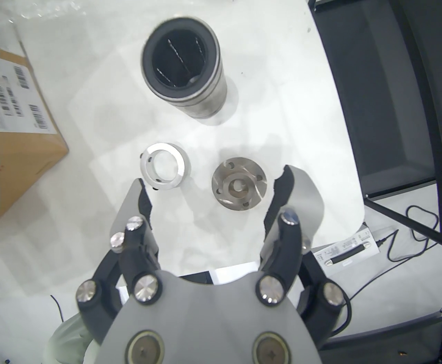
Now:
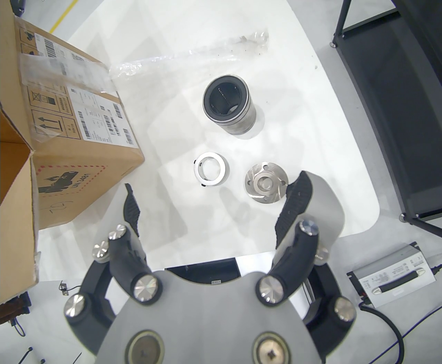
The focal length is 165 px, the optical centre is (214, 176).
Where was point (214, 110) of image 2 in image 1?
[162, 79]
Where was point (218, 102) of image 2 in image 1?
[170, 67]
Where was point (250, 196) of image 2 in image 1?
[219, 201]
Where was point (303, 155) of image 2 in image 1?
[286, 150]
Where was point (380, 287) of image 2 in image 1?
[331, 259]
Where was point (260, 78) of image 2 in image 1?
[234, 37]
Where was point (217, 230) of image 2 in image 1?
[178, 242]
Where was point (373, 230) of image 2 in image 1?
hidden
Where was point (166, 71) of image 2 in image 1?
[93, 18]
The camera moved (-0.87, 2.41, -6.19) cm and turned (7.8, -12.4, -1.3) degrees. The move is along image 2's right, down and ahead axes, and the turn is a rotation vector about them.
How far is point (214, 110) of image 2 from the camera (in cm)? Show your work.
Same point in image 1: (162, 79)
Lens distortion: small
With the camera's turn undone = (162, 79) rotated by (-7.8, 12.4, 1.3) degrees = (203, 110)
Parallax in x = 203 - 214 = -11 px
Pixels from centre = 203 - 214 = -11 px
Depth = (focal length * move right - pixels from centre * move ahead) / parallax = (165 * (-0.87) - (-11) * (-6.19)) / (-11) = (-143.55 - 68.09) / (-11) = -211.64 / (-11) = 19.2 cm
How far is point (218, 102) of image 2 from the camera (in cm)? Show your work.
Same point in image 1: (170, 67)
Lens distortion: small
With the camera's turn undone = (170, 67) rotated by (-7.8, 12.4, 1.3) degrees = (211, 99)
Parallax in x = 211 - 218 = -7 px, too small to triangulate
Depth: about 20.0 cm
